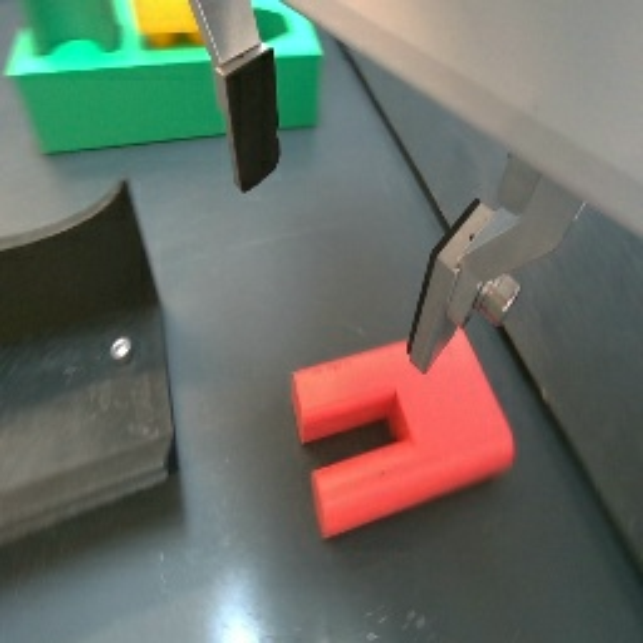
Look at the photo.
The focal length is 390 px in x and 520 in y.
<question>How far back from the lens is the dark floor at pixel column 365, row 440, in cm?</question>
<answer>21.5 centimeters.</answer>
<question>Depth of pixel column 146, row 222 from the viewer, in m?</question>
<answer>0.283 meters.</answer>
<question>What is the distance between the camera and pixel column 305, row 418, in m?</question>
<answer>0.194 meters.</answer>
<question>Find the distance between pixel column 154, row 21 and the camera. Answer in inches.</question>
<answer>11.3 inches.</answer>
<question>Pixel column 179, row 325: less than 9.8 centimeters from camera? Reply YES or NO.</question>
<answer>NO.</answer>
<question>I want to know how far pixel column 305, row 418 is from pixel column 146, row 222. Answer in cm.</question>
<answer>17.2 centimeters.</answer>
